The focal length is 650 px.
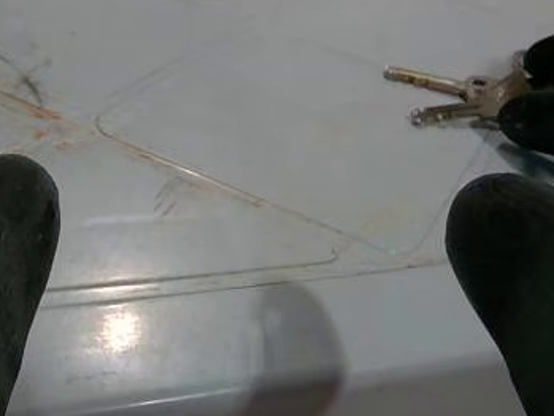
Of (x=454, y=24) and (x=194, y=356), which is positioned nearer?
(x=194, y=356)

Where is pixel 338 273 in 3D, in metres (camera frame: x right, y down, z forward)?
(0.015, 0.017, 0.169)

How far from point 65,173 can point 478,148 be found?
0.140 metres

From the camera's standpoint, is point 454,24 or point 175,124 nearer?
point 175,124

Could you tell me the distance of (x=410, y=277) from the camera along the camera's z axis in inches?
6.86

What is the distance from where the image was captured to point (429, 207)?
199 mm

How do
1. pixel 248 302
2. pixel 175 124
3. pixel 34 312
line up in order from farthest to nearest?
pixel 175 124 → pixel 248 302 → pixel 34 312

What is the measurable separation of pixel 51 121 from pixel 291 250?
0.084 m

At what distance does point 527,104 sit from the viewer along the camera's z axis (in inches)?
8.69

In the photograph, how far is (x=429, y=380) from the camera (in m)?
0.159

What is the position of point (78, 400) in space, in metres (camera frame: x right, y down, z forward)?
(-0.039, 0.038, 0.126)

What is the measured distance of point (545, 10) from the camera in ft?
1.163

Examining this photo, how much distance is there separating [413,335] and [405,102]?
111 mm

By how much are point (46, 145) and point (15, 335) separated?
10.8 cm

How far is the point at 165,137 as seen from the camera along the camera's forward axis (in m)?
0.197

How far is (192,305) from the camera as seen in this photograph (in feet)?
0.494

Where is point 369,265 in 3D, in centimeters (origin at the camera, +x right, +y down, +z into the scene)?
(2.4, 1.5, 17.4)

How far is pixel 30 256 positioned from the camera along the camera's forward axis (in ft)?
0.288

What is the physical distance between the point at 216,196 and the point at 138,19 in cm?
11.1

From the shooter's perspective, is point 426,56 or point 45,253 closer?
point 45,253

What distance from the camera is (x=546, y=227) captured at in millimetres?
84

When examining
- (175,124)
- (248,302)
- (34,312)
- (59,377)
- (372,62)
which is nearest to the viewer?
(34,312)

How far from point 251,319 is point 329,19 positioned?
18.0 cm
